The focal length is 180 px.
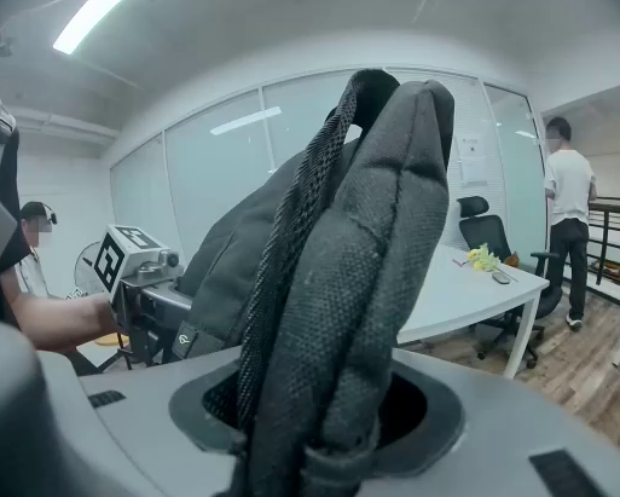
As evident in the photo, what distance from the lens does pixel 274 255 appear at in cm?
7.4

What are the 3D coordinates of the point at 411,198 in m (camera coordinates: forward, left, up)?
(0.069, -0.042, 0.021)

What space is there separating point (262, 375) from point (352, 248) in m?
0.065

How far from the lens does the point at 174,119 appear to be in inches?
54.86

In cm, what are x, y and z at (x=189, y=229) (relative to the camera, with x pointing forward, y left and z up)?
(157.9, 116.1, 19.0)

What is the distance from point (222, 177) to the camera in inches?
57.84

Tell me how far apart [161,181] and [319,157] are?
2187 mm

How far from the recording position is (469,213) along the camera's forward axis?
3.976ft

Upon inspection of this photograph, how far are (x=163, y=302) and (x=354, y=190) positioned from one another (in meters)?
0.209

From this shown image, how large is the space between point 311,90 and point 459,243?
1885 millimetres

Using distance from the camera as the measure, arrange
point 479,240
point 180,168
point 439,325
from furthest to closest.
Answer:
point 180,168
point 479,240
point 439,325

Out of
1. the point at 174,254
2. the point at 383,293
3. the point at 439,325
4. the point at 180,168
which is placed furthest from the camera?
the point at 180,168

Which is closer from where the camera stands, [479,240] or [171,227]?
[479,240]

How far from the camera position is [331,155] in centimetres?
8.3

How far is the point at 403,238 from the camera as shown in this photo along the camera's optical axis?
0.066 m

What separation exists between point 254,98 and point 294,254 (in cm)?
187.5

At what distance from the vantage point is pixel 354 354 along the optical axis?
6.0cm

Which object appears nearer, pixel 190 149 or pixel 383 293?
pixel 383 293

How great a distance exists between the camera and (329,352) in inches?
2.35

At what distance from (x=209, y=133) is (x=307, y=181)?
1.910 meters

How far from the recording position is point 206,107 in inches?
52.86

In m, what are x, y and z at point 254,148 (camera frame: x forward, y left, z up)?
(1.402, 0.469, 0.844)

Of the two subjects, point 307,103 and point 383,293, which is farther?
point 307,103
